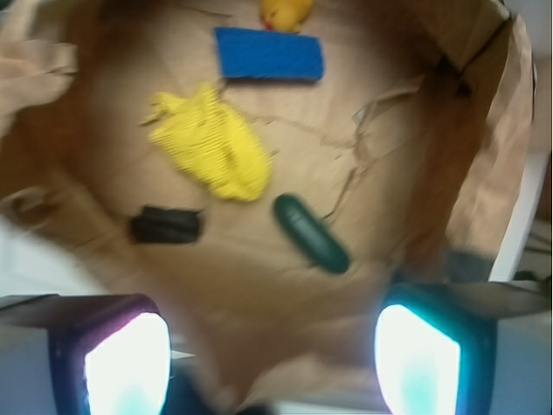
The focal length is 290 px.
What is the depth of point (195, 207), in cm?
21.1
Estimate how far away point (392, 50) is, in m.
0.20
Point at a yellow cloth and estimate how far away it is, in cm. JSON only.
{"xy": [210, 142], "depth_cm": 16.7}
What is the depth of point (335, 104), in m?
0.20
